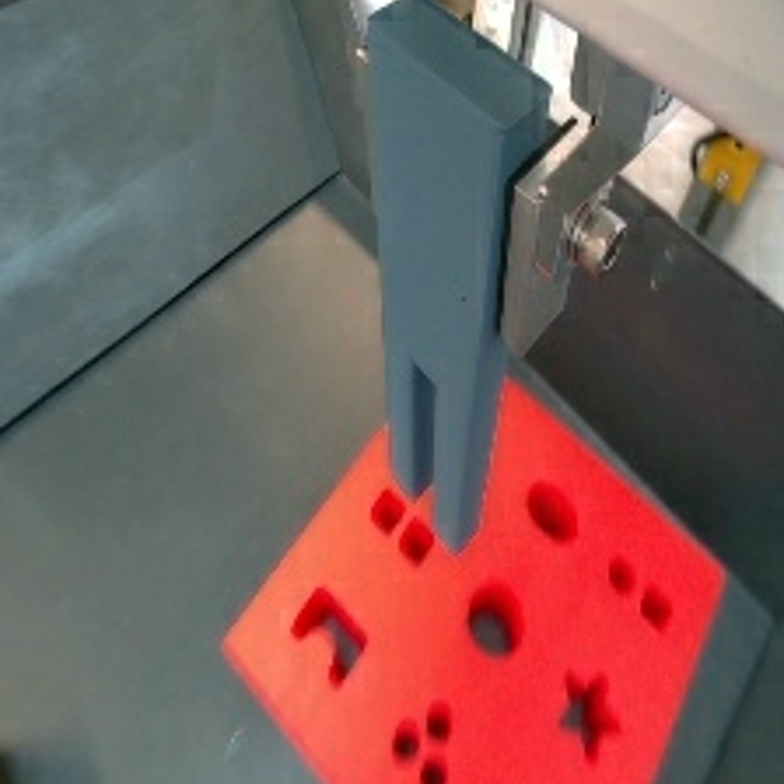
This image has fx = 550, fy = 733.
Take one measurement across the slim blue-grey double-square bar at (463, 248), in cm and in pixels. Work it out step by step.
True size ≈ 14.6 cm
Edges: (457, 21), (471, 532)
Size in the image = √((471 − 457)² + (532 − 21)²) = 511 px
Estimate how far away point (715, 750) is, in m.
0.359
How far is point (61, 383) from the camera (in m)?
0.446
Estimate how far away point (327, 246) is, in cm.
53.0
